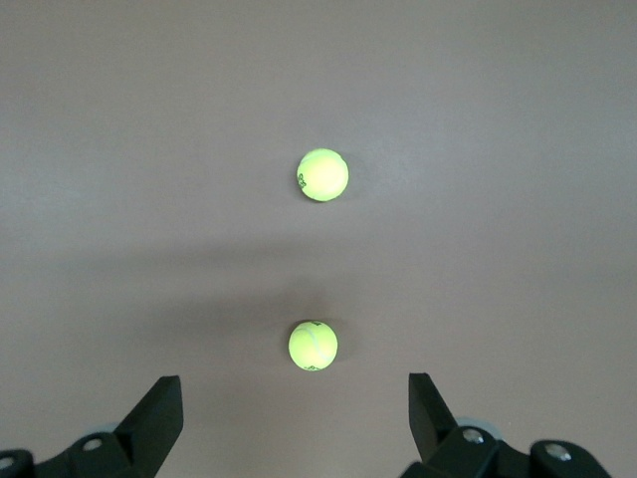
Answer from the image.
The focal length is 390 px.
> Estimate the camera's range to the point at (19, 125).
That's 534 millimetres.
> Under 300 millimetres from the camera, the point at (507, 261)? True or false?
False
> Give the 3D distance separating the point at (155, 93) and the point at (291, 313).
It comes to 363 millimetres.
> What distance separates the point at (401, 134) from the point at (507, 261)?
Roughly 237 millimetres.
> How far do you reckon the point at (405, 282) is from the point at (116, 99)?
481 millimetres or so.
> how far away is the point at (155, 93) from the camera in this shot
Approximately 531 millimetres.
